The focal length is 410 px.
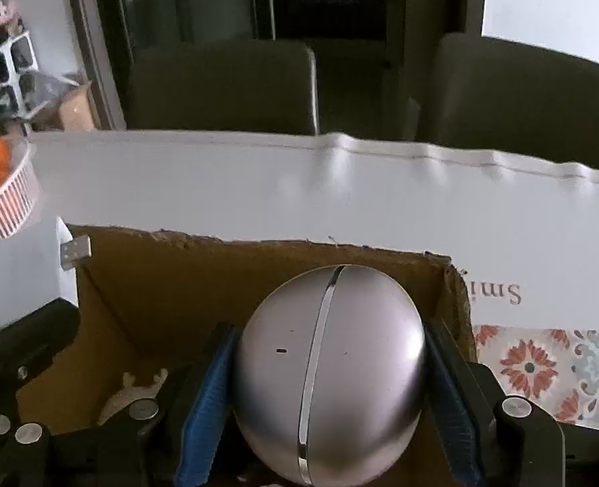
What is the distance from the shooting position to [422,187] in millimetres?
479

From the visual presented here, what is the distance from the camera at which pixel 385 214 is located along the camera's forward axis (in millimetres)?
451

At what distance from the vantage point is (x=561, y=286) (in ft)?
1.147

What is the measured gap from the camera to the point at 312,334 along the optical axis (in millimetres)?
100

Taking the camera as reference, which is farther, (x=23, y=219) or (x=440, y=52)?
(x=440, y=52)

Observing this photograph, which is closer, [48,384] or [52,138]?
[48,384]

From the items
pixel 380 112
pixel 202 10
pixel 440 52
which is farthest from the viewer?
pixel 380 112

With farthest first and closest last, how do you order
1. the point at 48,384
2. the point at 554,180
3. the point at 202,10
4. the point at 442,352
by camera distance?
the point at 202,10
the point at 554,180
the point at 48,384
the point at 442,352

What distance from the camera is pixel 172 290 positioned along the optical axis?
0.795 feet

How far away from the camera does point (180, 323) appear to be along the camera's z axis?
0.270 metres

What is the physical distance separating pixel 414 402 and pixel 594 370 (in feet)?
0.986

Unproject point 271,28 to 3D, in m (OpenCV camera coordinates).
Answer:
(-0.113, -0.781, 1.357)

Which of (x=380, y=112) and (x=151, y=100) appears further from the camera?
(x=380, y=112)

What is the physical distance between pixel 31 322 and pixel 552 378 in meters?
0.354

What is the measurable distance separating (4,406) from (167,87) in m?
0.666

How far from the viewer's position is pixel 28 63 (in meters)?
1.476

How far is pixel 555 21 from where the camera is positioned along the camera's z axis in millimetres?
988

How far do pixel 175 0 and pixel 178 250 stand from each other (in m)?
1.546

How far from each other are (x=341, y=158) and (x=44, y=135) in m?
0.602

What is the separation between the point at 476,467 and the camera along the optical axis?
63 mm

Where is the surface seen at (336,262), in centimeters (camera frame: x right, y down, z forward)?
(1.8, 0.9, 19.9)

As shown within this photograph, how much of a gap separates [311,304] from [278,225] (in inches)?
13.62

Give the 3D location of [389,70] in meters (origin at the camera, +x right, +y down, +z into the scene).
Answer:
(0.350, -0.681, 1.495)
